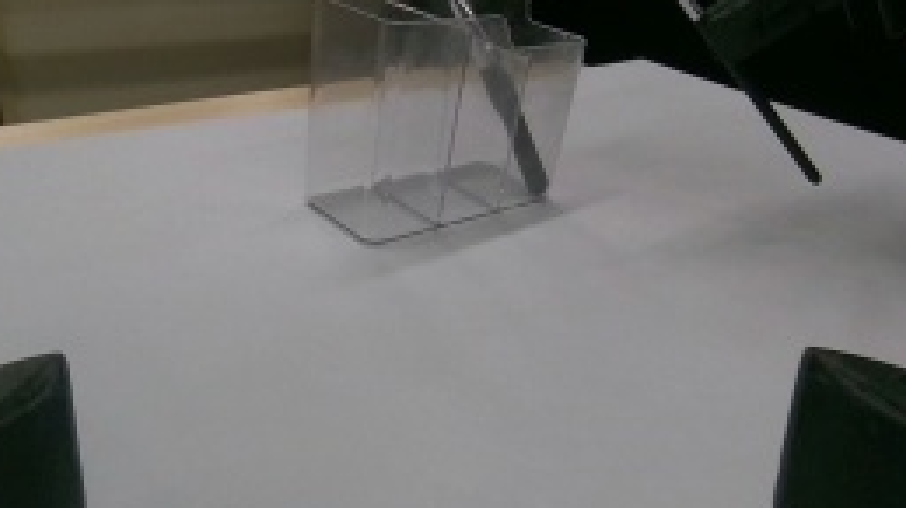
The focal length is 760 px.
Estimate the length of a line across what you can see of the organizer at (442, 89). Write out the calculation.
Real span ≈ 13.3 cm
Opposite edges: (309, 113), (568, 113)
Apparent span = 568 - 309 = 259 px
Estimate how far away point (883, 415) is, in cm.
7.5
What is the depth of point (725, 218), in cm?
41.8
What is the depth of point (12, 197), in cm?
36.7
